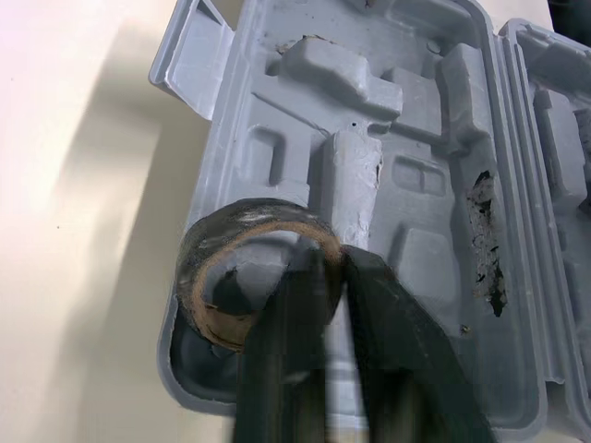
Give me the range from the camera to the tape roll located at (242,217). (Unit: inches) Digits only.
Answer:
3.2
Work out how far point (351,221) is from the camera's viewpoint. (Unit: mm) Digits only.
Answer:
121
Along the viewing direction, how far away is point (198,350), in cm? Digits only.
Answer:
9.6
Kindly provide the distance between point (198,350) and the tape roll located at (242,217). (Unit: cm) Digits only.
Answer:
4.1
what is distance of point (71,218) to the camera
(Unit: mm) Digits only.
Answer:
119
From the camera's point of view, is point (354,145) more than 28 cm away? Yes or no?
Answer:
no
